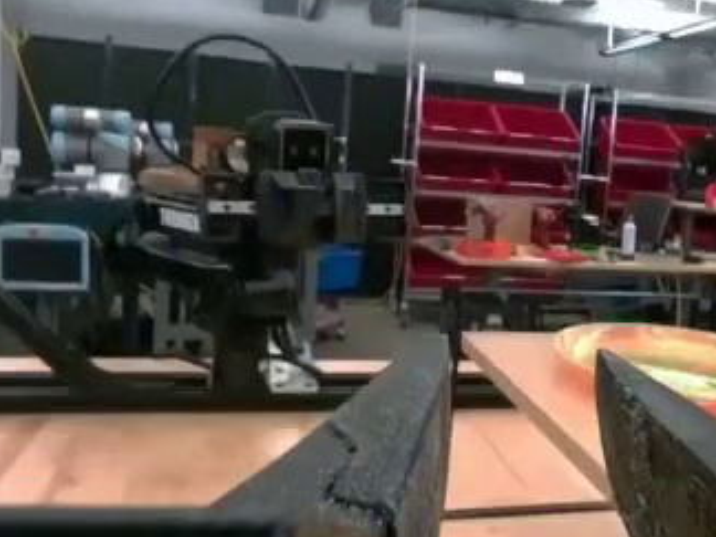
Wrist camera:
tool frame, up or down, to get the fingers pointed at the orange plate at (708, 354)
down
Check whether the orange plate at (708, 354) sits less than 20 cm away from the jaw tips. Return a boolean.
false
